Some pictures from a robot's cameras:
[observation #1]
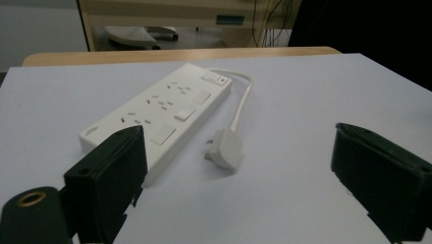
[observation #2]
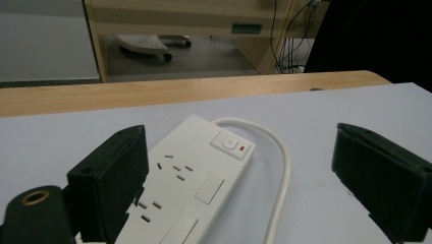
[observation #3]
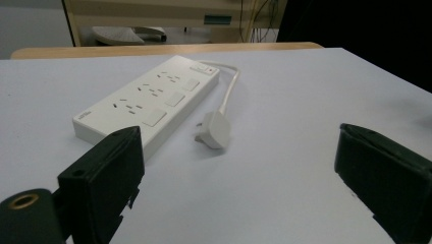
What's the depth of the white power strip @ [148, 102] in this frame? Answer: about 10.6 inches
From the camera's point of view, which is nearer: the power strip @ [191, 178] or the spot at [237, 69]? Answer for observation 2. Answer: the power strip @ [191, 178]
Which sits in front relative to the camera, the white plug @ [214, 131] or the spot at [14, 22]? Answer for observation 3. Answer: the white plug @ [214, 131]
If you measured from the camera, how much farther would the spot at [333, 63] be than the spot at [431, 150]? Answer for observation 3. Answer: about 9.1 inches
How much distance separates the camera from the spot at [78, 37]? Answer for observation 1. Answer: about 48.2 inches
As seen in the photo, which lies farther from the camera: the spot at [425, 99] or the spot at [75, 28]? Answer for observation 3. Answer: the spot at [75, 28]
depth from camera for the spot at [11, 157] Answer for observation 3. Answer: about 8.1 inches
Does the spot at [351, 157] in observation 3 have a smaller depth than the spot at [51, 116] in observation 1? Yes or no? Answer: yes
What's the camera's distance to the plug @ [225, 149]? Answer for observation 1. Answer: about 9.0 inches
